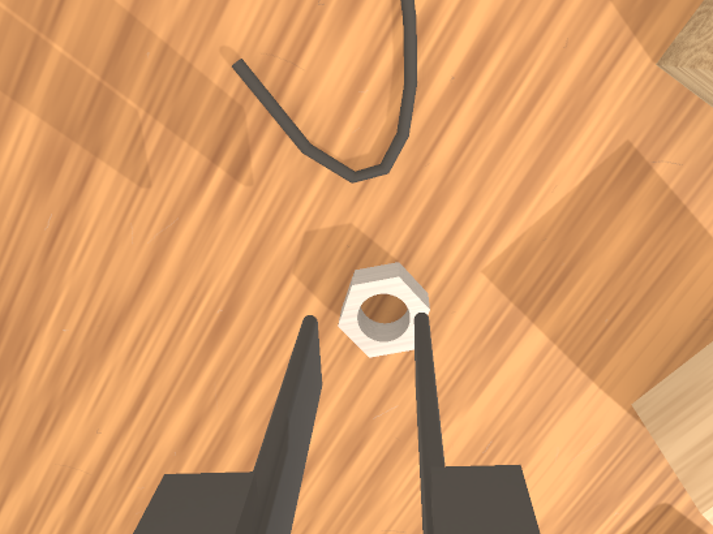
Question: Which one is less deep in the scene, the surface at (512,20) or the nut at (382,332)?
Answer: the surface at (512,20)

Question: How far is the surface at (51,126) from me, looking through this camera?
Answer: about 19.5 centimeters

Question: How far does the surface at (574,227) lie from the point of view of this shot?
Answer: about 19.5 centimeters

